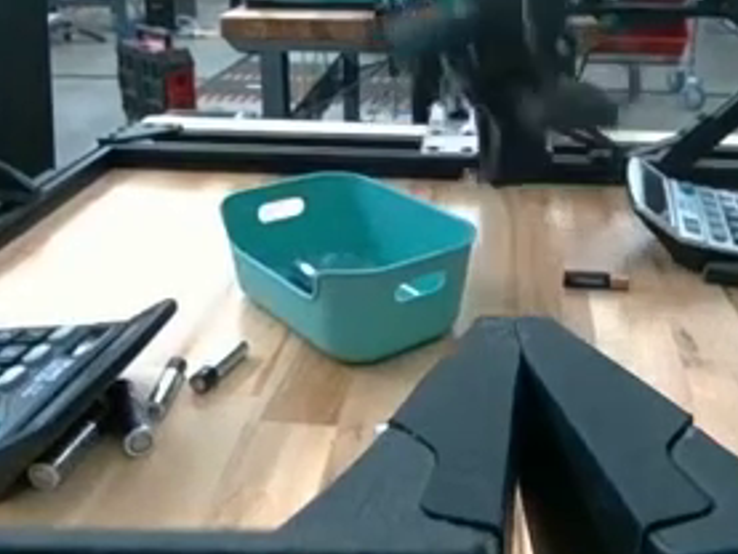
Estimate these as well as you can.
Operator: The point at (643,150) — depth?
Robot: about 72.2 centimeters
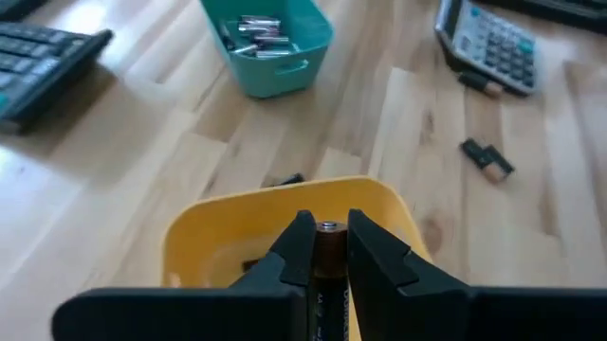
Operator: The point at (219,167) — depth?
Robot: about 27.1 centimeters
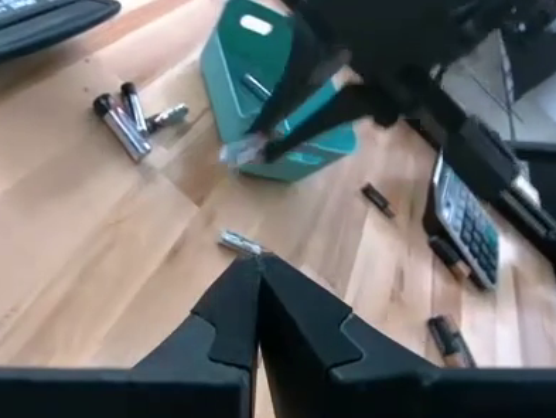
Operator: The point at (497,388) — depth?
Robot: about 3.8 centimeters
